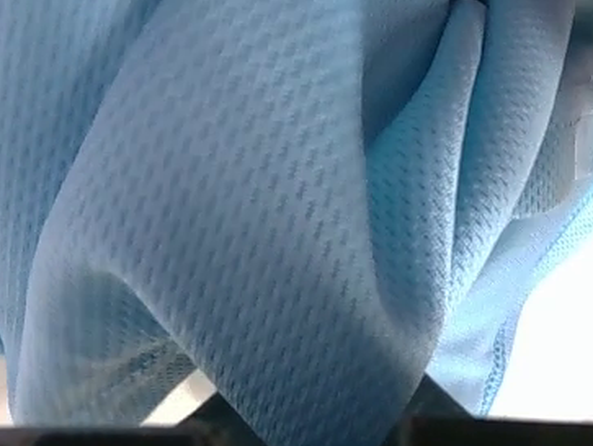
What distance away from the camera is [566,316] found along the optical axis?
24.6 centimetres

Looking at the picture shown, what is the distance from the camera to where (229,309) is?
76 mm

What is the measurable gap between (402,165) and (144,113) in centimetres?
3.6

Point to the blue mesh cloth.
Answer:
(218, 167)

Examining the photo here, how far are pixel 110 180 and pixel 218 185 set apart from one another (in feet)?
0.041

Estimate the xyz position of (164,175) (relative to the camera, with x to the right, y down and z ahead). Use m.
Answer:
(-0.015, -0.006, 0.076)

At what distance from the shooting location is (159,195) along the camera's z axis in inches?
2.98

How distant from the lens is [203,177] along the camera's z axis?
0.075 metres

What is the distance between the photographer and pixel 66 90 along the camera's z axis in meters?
0.081

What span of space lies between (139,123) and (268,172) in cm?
1.6

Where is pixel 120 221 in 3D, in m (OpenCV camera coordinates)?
(-0.020, 0.000, 0.076)

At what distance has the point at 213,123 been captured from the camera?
0.248 feet

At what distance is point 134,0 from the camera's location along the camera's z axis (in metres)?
0.079

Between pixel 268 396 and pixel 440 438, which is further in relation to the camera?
pixel 268 396

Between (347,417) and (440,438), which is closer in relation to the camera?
(440,438)

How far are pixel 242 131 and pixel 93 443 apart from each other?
48 mm

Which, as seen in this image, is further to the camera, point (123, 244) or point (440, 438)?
point (123, 244)

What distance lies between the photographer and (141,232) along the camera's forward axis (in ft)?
0.249
